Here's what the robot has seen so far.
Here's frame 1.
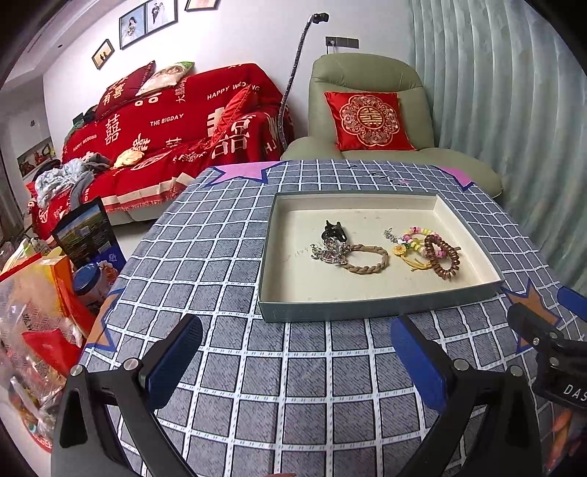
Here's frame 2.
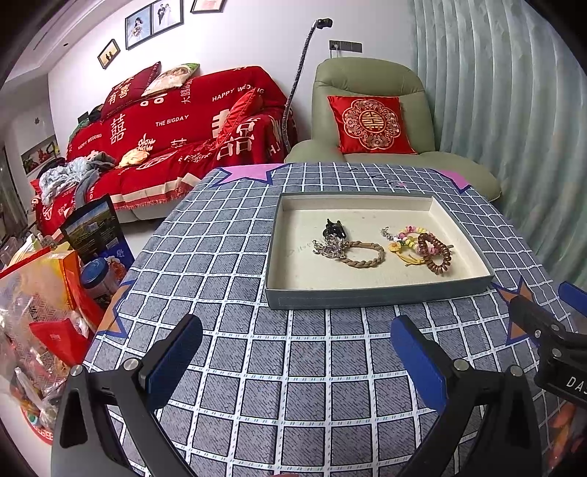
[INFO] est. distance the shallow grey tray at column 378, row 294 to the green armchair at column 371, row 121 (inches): 42.5
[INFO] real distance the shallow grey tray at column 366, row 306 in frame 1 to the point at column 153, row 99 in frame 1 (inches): 77.4
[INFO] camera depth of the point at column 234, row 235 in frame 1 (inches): 13.0
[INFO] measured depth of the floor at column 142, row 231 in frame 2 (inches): 50.5
